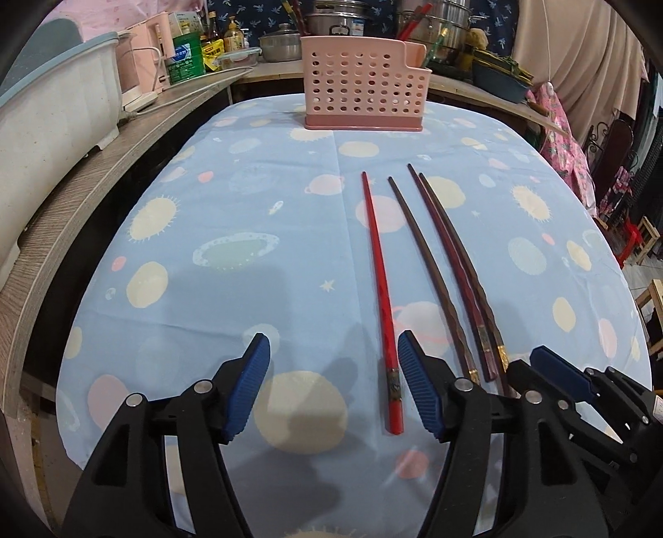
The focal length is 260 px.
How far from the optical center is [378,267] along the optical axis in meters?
0.185

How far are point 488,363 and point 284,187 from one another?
235 millimetres

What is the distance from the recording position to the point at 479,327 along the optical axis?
0.152 metres

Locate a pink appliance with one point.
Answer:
(140, 62)

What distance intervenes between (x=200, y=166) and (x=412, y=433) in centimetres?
35.2

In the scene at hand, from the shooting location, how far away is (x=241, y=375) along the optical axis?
0.271 ft

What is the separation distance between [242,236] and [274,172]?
9.6cm

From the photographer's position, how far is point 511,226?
0.217m

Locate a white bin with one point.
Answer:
(49,123)

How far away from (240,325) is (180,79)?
77.4 centimetres

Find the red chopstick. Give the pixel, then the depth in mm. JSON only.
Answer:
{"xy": [379, 289], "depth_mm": 173}

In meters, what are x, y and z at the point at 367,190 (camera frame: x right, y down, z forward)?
(0.034, -0.075, 0.238)

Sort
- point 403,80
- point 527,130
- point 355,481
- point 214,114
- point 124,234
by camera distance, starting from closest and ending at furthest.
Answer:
1. point 355,481
2. point 124,234
3. point 403,80
4. point 214,114
5. point 527,130

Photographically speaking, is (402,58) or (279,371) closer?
(279,371)

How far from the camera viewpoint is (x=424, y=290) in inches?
6.87

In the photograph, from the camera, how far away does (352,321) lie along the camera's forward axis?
161 millimetres

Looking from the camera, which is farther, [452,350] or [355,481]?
[452,350]

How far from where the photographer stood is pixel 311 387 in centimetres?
13.7

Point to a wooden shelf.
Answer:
(83, 194)

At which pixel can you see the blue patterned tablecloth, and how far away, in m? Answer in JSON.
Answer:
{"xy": [232, 198], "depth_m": 0.235}

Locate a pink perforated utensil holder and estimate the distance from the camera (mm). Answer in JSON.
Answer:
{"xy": [365, 83], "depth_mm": 278}

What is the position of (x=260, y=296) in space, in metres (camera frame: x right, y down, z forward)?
(-0.050, 0.020, 0.172)

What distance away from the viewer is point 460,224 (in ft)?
0.705
